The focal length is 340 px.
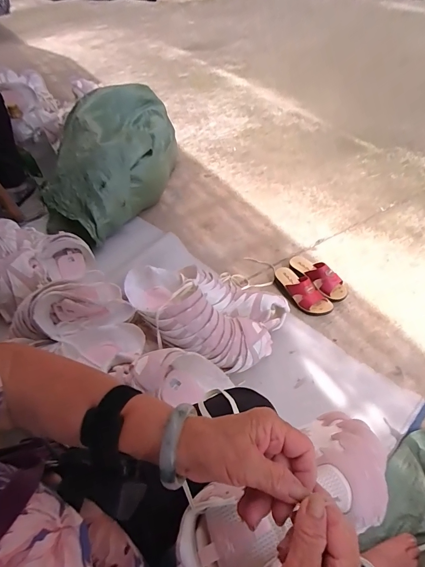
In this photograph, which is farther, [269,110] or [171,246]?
[269,110]

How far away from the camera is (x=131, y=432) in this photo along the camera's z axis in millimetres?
263

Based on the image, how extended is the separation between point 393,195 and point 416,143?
1.792 ft

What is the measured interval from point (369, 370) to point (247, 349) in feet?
1.203

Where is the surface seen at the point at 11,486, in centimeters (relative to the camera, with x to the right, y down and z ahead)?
(-15.4, 15.7, 25.0)

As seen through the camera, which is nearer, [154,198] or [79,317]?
[79,317]

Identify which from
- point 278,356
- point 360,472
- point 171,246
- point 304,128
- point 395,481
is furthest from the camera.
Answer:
point 304,128

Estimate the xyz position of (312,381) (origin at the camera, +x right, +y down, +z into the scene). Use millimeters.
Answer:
(280, 278, 908)

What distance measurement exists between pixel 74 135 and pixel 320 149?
1149 mm

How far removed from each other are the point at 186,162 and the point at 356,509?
1.665 m

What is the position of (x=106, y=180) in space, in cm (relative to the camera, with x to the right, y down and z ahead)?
(-38.2, -36.5, 127.2)

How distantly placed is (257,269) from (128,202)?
0.546 m

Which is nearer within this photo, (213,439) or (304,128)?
(213,439)

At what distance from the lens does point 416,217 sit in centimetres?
137.9

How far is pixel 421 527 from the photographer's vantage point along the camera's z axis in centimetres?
64.9

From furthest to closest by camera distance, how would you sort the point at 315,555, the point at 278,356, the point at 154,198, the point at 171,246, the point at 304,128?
the point at 304,128
the point at 154,198
the point at 171,246
the point at 278,356
the point at 315,555

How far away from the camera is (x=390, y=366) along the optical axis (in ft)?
3.044

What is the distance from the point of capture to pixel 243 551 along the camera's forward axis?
0.315m

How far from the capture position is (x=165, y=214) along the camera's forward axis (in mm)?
1500

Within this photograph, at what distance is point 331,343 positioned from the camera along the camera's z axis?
3.232 feet

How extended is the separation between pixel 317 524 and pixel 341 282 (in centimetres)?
96.9

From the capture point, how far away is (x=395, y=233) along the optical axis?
1.312 m

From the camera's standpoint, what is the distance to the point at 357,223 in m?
1.369
